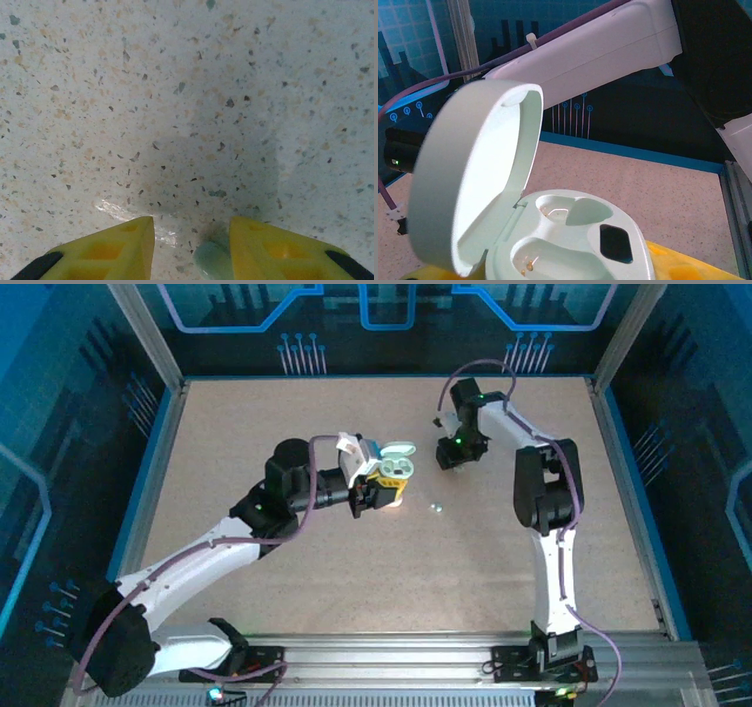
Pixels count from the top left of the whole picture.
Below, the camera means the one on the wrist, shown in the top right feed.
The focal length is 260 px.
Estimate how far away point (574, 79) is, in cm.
24.0
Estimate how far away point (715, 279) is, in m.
0.062
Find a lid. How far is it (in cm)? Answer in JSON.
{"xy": [475, 193], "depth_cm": 7.0}
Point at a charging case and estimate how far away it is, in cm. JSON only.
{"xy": [568, 272], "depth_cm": 6.0}
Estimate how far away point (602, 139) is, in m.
0.744
